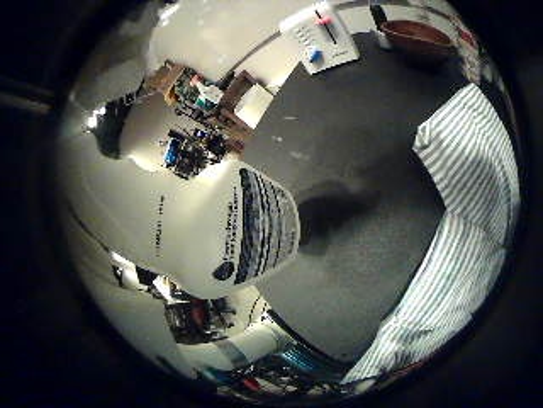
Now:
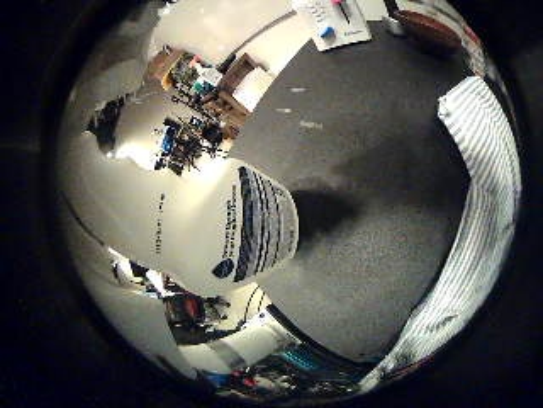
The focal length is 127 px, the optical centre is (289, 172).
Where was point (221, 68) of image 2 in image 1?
[221, 86]
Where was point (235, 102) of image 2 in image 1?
[236, 118]
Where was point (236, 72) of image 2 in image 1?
[236, 88]
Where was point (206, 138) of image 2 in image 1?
[210, 150]
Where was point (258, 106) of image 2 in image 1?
[256, 131]
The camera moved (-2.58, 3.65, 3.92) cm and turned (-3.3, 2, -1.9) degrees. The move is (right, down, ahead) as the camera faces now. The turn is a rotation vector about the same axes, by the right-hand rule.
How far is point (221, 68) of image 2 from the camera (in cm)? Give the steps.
Same point in image 1: (221, 86)
Lens distortion: too large to triangulate
Estimated depth ≈ 83.0 cm
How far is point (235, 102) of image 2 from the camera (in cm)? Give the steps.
Same point in image 1: (236, 118)
Lens distortion: too large to triangulate
Estimated depth ≈ 85.1 cm
